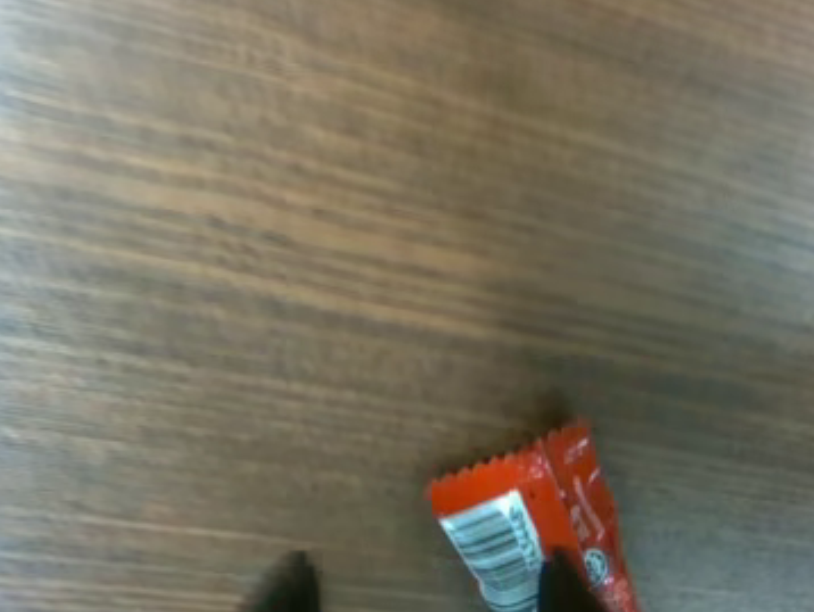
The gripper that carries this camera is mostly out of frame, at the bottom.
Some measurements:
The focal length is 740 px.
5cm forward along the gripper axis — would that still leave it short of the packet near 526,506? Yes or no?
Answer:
No.
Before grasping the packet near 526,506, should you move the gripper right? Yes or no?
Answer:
Yes.
